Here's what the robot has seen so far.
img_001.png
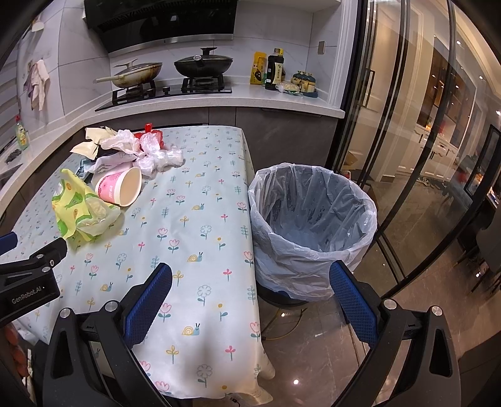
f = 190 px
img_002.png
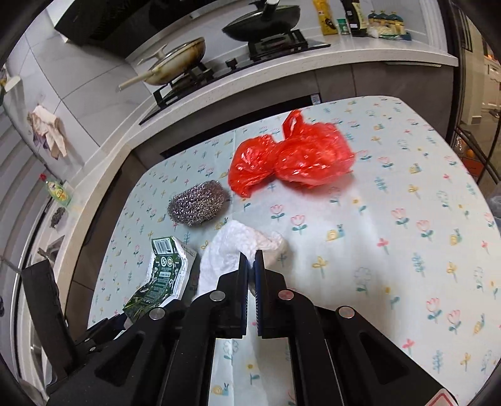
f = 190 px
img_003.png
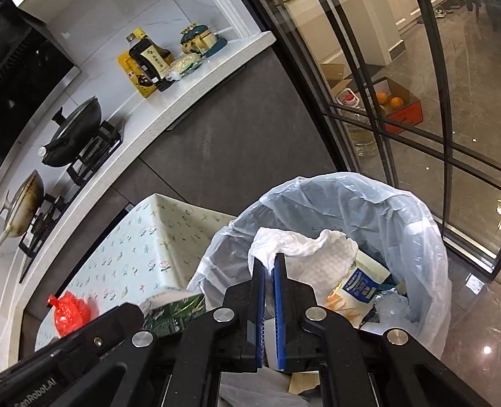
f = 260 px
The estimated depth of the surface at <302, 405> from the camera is 18.2 centimeters.
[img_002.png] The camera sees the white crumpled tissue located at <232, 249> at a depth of 14.3 centimeters.
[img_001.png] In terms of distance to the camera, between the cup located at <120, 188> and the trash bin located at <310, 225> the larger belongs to the trash bin.
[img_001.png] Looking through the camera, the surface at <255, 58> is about 98.2 centimeters away.
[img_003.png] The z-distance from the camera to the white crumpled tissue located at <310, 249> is 13.3 centimeters.
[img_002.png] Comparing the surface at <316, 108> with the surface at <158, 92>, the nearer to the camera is the surface at <316, 108>.
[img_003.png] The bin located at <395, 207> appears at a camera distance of 20.1 centimeters.
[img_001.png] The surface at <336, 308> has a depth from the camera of 89.7 centimeters.
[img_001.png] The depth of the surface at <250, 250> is 26.7 centimeters.
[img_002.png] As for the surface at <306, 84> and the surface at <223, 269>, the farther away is the surface at <306, 84>.
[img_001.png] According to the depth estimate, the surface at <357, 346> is 72.2 centimeters from the camera.
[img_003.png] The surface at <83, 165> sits 86.4 centimeters from the camera.
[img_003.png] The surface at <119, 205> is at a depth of 71.9 centimeters.
